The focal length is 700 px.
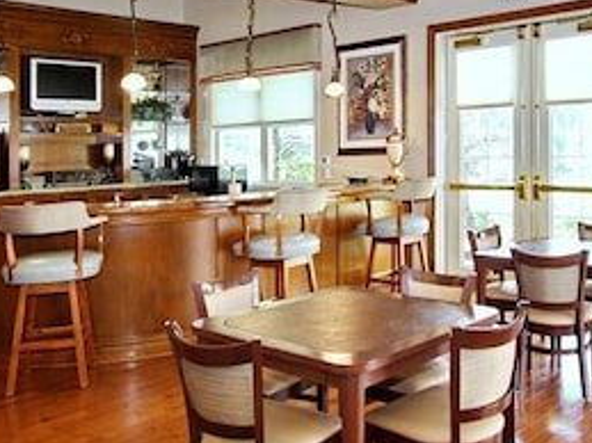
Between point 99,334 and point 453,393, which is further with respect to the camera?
point 99,334

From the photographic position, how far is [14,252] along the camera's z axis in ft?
15.9

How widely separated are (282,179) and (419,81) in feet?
7.89

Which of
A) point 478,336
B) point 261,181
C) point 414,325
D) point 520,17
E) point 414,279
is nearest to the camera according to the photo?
point 478,336

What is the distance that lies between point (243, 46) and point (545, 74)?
4048 millimetres

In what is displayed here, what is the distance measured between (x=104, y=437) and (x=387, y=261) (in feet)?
11.2

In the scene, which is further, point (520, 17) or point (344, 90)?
point (344, 90)

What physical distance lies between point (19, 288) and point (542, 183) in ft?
13.5

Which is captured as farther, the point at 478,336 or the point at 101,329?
the point at 101,329

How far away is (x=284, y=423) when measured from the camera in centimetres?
254

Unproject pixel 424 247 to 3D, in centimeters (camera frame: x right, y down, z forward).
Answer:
(126, 25, 670)

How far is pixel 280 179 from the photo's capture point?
855 centimetres

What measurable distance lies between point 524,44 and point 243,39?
3852 mm

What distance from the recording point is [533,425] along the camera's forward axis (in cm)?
348

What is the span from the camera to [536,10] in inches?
225

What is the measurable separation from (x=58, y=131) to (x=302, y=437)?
22.4 feet

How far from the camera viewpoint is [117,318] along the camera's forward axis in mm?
5013

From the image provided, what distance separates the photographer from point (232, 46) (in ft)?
28.6

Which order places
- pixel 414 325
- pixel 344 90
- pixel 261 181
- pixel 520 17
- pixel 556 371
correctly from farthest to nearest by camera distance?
pixel 261 181 > pixel 344 90 > pixel 520 17 > pixel 556 371 > pixel 414 325

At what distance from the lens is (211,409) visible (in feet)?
7.90

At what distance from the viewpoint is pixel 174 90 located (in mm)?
9494

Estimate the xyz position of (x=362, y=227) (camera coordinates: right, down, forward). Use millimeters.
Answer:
(612, 40, 6226)

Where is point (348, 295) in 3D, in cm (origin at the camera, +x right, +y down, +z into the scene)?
(26, 34, 329)
